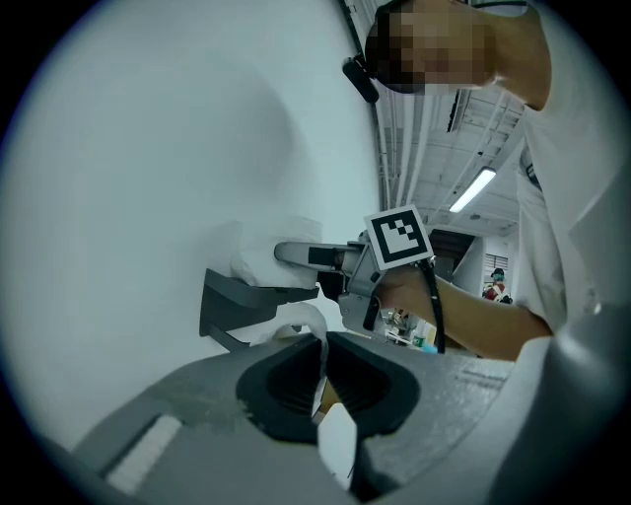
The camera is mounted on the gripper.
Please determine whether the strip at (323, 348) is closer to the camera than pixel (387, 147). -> Yes
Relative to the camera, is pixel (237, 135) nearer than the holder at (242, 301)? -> No
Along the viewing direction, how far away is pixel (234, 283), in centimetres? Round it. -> 13 centimetres
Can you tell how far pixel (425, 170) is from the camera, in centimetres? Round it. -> 182 centimetres
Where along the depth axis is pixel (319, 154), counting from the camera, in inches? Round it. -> 15 inches
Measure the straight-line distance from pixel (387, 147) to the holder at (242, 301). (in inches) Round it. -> 83 inches
